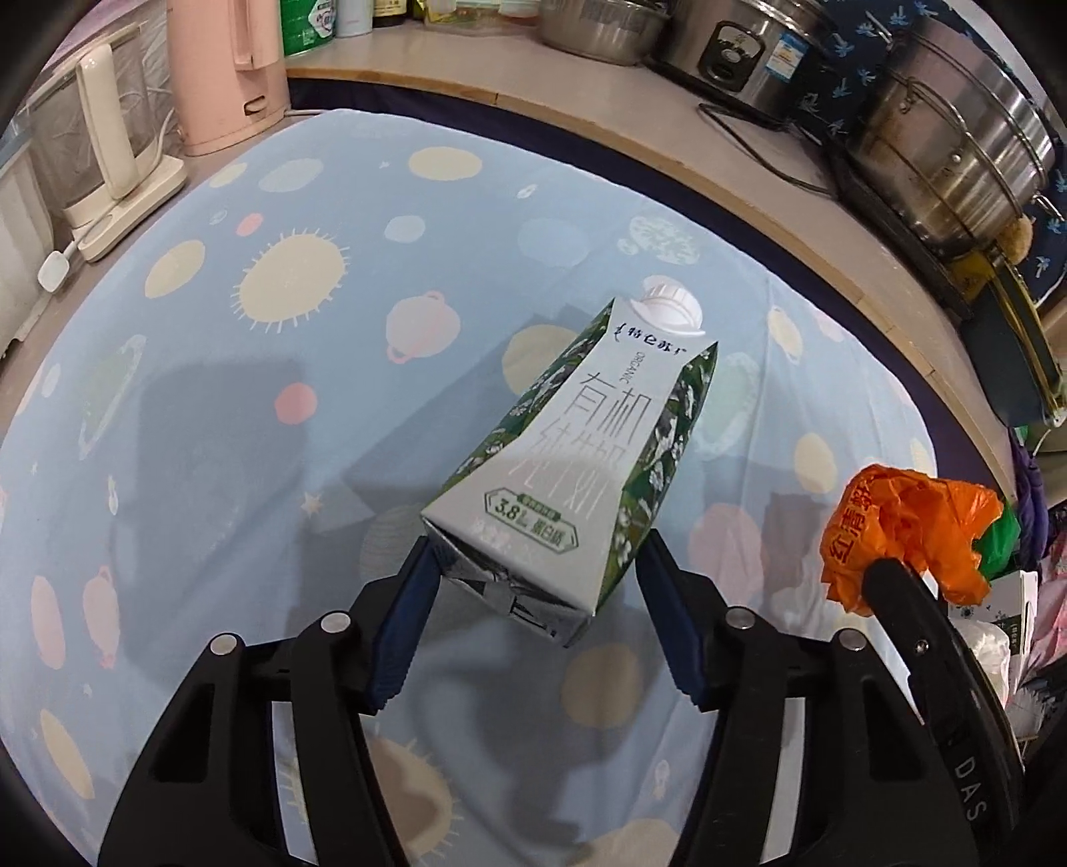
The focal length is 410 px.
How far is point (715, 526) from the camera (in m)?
0.167
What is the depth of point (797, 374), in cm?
21.5
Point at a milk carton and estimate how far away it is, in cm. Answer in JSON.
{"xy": [542, 519], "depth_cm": 9.2}
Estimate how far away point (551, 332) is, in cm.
19.0
